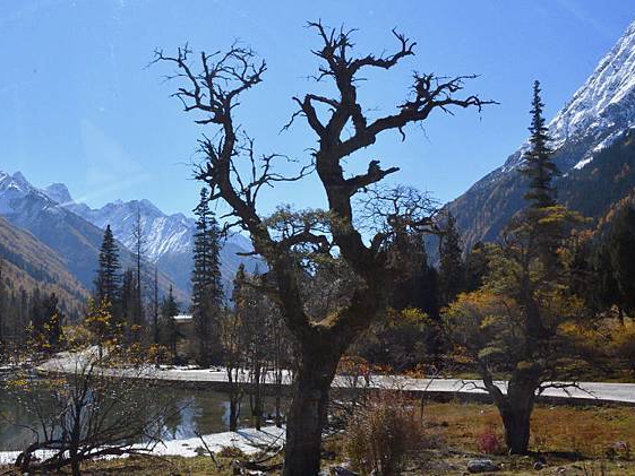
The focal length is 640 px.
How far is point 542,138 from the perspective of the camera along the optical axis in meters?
44.0

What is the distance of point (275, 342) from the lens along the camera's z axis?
29.5m

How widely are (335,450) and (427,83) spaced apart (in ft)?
28.6

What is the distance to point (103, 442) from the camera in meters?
13.4

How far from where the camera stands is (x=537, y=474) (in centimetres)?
1028

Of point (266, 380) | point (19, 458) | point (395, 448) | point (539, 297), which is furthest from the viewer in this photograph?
point (266, 380)

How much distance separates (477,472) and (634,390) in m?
19.0

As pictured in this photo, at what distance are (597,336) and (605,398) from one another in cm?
715

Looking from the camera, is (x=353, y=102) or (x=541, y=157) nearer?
(x=353, y=102)

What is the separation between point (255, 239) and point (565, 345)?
60.1 feet

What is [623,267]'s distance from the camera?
4105 cm

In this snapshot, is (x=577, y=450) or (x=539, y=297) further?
(x=539, y=297)

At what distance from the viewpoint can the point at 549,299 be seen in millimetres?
23726

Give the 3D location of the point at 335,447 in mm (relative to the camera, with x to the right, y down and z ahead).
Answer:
(438, 5067, 15602)

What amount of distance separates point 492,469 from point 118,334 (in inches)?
371

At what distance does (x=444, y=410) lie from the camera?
2682cm

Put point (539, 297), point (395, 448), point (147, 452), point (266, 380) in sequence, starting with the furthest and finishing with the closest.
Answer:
point (266, 380) → point (539, 297) → point (147, 452) → point (395, 448)

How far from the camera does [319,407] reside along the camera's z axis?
9992 mm

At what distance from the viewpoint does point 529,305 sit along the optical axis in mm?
19256

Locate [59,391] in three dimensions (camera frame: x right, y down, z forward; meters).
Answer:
(-5.88, 3.51, 14.69)

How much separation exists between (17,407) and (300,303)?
97.6 ft

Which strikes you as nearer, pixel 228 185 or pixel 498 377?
pixel 228 185

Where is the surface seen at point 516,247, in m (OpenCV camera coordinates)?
(6.55, 0.30, 21.21)
